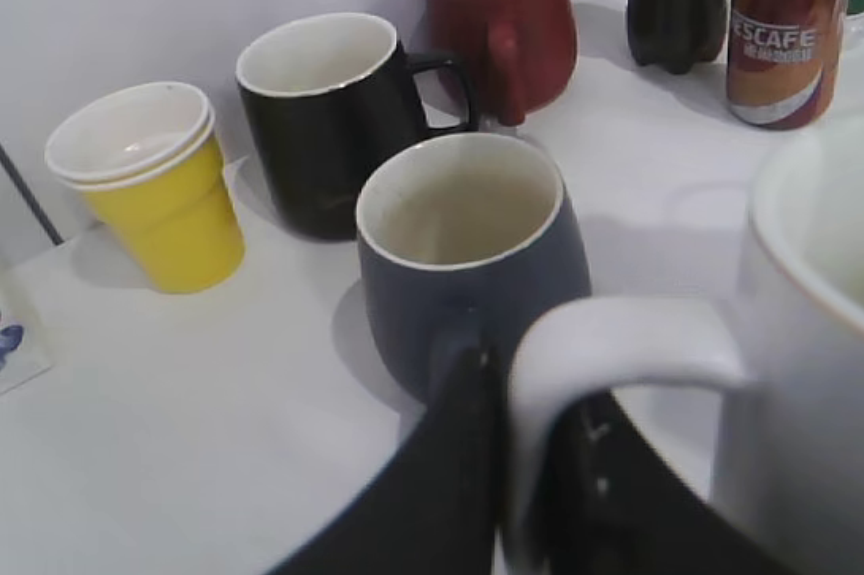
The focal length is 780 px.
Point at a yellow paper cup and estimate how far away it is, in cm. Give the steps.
Location: (148, 182)
Opposite edges: (98, 100), (241, 257)
Size in the image = sqrt((241 - 98)**2 + (257 - 100)**2) = 212 px
Actual size ~ 10.0 cm
Depth = focal length * actual size / size in the image = 780 * 10.0 / 212 = 36.8 cm
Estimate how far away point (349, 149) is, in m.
0.37
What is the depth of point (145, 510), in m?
0.30
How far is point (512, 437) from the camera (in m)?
0.10
